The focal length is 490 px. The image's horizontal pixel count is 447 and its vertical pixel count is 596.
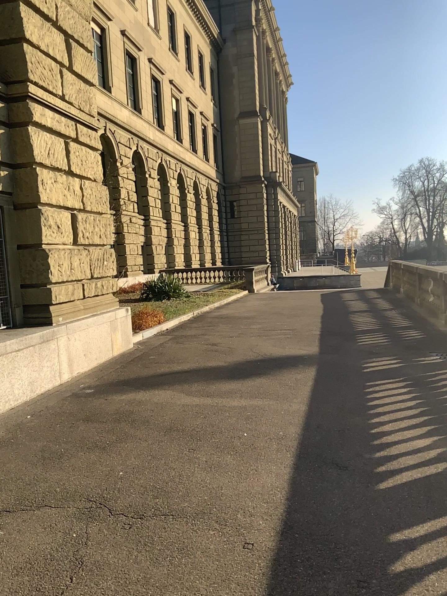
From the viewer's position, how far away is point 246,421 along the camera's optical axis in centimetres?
466

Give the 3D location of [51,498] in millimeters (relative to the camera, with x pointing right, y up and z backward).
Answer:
(-1137, -1372, -3279)

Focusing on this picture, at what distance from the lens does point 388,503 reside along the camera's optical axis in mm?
3180

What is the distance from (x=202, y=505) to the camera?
316 cm

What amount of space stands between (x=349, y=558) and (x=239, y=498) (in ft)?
2.84

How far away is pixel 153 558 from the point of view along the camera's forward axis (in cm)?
258

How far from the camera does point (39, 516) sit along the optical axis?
9.90ft

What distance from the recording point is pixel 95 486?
3.40 m

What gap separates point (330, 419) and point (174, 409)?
5.04ft

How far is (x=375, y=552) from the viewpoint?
265 cm

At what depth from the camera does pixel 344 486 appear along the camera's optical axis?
3387 millimetres

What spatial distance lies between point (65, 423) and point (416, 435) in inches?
127

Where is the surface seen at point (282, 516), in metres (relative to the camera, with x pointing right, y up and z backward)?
(0.36, -1.37, -3.01)

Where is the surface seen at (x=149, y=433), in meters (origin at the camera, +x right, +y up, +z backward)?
(-0.65, -1.24, -4.34)

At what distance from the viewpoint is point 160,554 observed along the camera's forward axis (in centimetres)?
262
